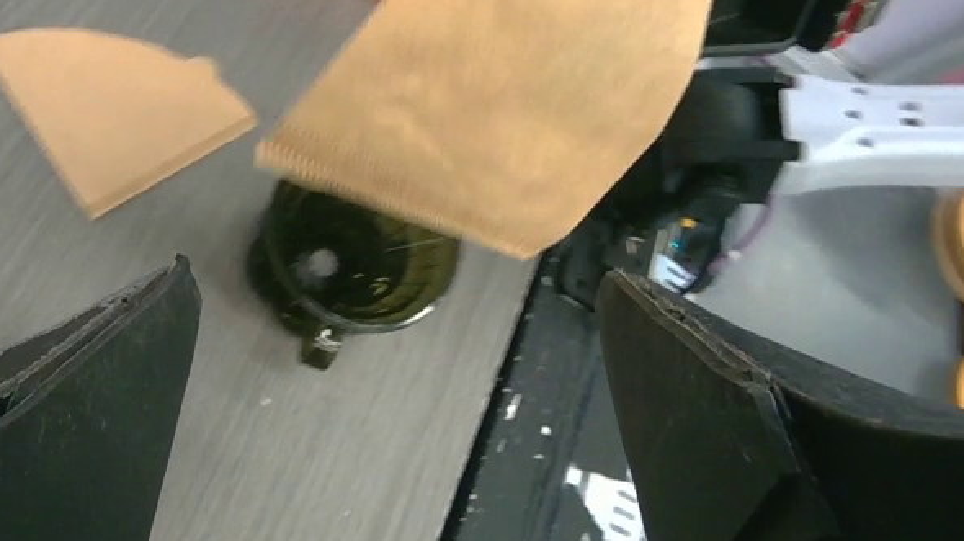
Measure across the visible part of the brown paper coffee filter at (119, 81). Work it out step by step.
Real size ≈ 9.1 cm
Edge pixels: (36, 136), (167, 50)
Size in the image = √((167 - 36)² + (136 - 50)²) = 157 px
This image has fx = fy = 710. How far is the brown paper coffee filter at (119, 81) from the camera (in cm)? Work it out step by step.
Depth = focal length · real size / size in the image = 710 · 9.1 / 157 = 41.2 cm
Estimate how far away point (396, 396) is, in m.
0.430
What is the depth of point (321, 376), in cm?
41.5
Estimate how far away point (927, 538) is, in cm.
5.9
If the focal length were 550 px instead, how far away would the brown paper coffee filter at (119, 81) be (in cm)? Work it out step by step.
Depth = focal length · real size / size in the image = 550 · 9.1 / 157 = 31.9 cm
